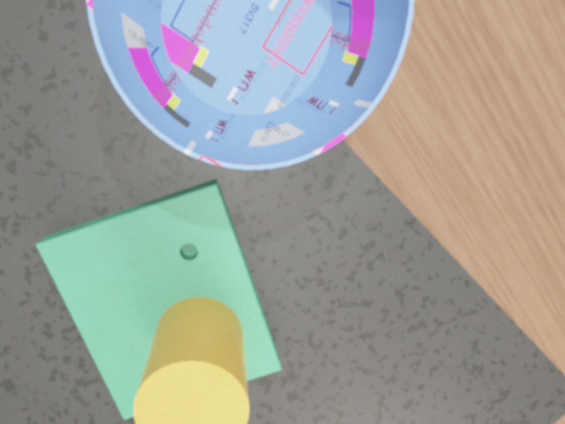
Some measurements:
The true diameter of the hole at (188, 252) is 7 mm.
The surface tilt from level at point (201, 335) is 90°.
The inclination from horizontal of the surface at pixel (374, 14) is 67°.
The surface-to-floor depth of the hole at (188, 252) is 6 mm.
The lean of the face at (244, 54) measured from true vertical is 90°.
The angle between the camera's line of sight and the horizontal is 76°.
